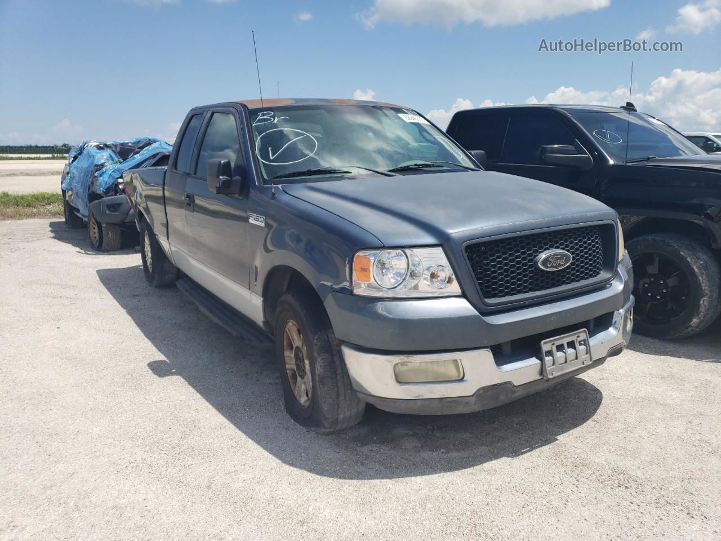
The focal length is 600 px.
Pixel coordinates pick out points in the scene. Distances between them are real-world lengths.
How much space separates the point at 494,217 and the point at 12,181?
988 inches

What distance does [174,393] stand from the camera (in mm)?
4035

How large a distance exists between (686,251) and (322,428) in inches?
127

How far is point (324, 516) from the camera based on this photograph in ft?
8.79

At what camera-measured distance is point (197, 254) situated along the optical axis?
192 inches

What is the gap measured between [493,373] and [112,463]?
203 cm

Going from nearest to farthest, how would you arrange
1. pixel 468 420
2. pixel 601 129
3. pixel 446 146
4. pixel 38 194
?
pixel 468 420 → pixel 446 146 → pixel 601 129 → pixel 38 194

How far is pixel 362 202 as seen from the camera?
129 inches

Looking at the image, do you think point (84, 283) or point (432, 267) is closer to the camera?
point (432, 267)

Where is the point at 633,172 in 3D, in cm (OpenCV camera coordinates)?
(230, -82, 503)

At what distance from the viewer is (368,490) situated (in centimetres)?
288

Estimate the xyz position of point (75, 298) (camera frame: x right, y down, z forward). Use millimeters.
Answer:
(-3052, 305, 6406)

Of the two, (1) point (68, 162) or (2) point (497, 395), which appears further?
(1) point (68, 162)

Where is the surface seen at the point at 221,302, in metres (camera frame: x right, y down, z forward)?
(-1.12, 0.26, 4.80)

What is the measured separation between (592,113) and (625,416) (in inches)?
133

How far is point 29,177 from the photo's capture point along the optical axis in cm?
2566

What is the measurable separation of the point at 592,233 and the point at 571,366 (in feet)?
2.65

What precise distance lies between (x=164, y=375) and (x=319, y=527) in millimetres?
2195

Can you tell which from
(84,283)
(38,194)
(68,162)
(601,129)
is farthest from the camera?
(38,194)

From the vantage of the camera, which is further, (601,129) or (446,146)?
(601,129)

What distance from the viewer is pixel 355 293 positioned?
113 inches

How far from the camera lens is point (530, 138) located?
608 centimetres

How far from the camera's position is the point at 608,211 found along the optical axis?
3492 mm
